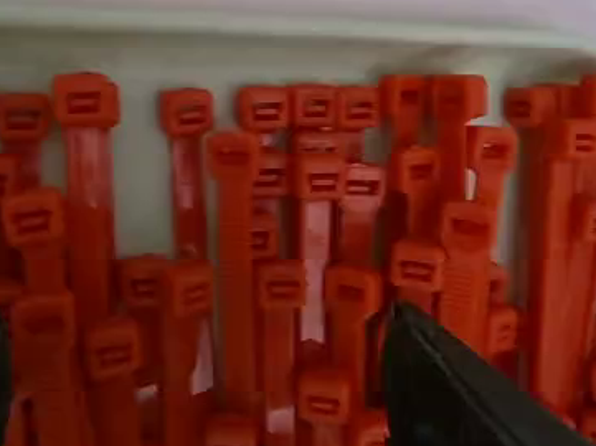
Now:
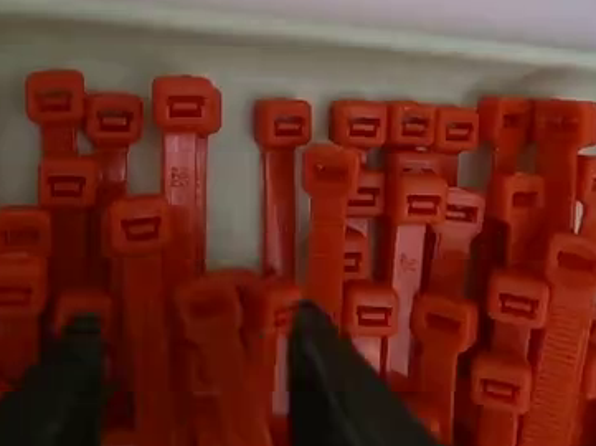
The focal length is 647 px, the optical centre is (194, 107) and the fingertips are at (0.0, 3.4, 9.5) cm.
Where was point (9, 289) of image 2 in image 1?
out of view
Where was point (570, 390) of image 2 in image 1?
[469, 346]
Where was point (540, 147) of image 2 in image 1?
[437, 121]
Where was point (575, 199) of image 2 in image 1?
[466, 167]
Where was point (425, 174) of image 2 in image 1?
[325, 152]
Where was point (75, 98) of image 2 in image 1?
out of view
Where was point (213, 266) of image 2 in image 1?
[124, 253]
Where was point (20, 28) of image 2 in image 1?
out of view
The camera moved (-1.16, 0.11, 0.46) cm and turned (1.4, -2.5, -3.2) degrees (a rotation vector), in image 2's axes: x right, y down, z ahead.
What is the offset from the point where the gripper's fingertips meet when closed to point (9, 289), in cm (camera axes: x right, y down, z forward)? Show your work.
Match in image 1: out of view, so can't triangulate
Depth ≈ 9.4 cm
Right of the camera = (x − centre x) × depth / focal length = (9 − 194) × 9.4 / 647 = -2.7 cm
Down from the camera = (y − centre y) × depth / focal length = (289 − 107) × 9.4 / 647 = 2.6 cm
From the fingertips = (right, down, depth) − fingertips = (-2.7, 2.6, 9.4) − (0.0, 3.4, 9.5) = (-2.7, -0.8, -0.1) cm
Is that point where the fingertips would close? maybe
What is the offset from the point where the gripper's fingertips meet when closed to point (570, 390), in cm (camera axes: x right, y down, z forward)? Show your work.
Match in image 1: (469, 346)
Lens distortion: small
Without the rotation = (469, 346) rotated by (-1.4, 2.5, 3.2) degrees = (491, 385)
Shift in x = 491 − 570 = -79 px
Pixels from centre = 491 − 194 = 297 px
Depth = (focal length × move right − pixels from centre × move ahead) / shift = (647 × (-1.16) − 297 × 0.46) / (-79) = (-750.52 − 136.62) / (-79) = -887.14 / (-79) = 11.2 cm
Right of the camera = (x − centre x) × depth / focal length = (570 − 194) × 11.2 / 647 = 6.5 cm
Down from the camera = (y − centre y) × depth / focal length = (390 − 107) × 11.2 / 647 = 4.9 cm
From the fingertips = (right, down, depth) − fingertips = (6.5, 4.9, 11.2) − (0.0, 3.4, 9.5) = (6.5, 1.5, 1.7) cm
Is that point where the fingertips would close? no
